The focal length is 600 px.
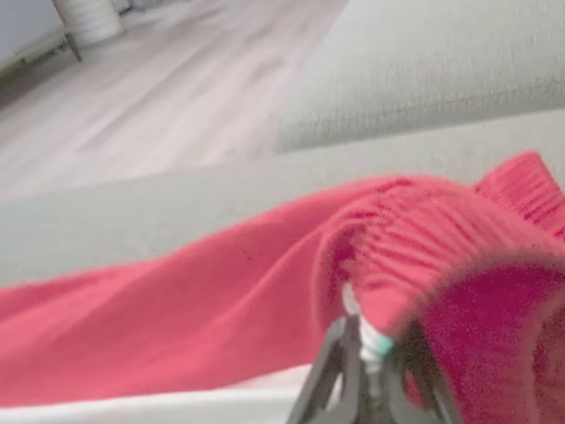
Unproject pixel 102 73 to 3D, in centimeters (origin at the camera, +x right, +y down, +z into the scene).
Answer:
(-73.7, -56.7, 272.1)

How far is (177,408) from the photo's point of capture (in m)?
0.135

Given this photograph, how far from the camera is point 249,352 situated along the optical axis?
16.3cm

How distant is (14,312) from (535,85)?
425 millimetres

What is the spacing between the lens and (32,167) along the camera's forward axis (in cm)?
186.7

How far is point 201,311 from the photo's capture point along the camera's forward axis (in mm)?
183

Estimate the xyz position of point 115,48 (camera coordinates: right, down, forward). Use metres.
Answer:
(-0.793, -0.778, 3.150)

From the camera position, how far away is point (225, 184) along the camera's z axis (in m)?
0.365

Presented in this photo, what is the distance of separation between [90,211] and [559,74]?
0.370 meters

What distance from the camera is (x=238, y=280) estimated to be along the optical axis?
184mm

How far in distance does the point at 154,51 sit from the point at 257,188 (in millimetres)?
2632

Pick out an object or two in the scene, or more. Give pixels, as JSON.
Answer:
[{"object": "waistband", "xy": [440, 222]}]

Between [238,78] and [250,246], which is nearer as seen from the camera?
[250,246]

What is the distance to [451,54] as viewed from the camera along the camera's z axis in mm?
541

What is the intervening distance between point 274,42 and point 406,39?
5.973ft

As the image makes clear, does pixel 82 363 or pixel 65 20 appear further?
pixel 65 20

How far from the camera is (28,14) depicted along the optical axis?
2.826 metres
